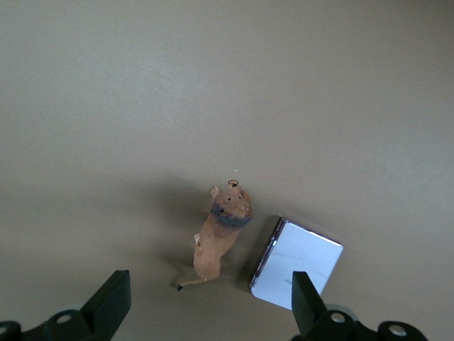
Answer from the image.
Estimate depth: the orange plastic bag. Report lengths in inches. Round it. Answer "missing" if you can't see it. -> missing
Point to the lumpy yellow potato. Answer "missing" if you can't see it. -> missing
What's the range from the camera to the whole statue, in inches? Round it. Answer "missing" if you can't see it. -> Approx. 9 inches
